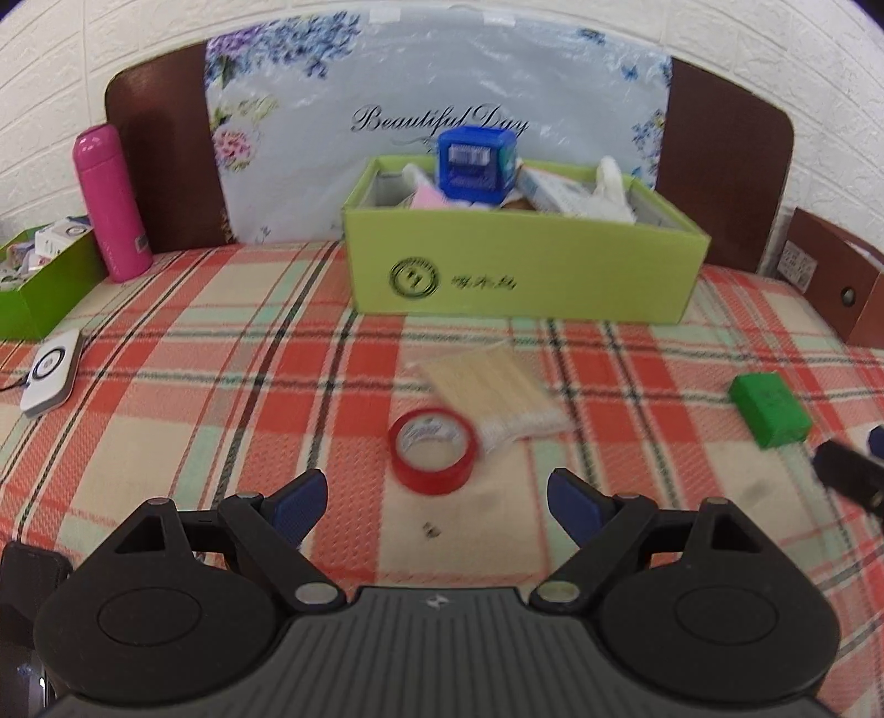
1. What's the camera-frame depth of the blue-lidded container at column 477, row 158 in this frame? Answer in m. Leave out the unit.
0.279
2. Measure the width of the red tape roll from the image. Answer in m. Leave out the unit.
0.045
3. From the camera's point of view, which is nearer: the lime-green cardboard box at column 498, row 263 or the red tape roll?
red tape roll
